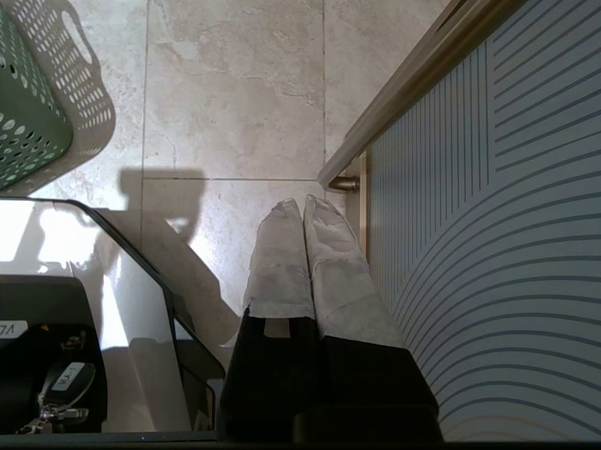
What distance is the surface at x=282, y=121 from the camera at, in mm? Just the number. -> 740
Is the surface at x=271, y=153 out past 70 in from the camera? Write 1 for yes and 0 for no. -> 0
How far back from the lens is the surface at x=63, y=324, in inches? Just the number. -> 17.5
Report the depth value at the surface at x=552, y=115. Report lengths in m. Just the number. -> 0.256
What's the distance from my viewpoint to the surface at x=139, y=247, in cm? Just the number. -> 69.4
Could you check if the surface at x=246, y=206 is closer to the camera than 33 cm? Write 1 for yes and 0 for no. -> 0
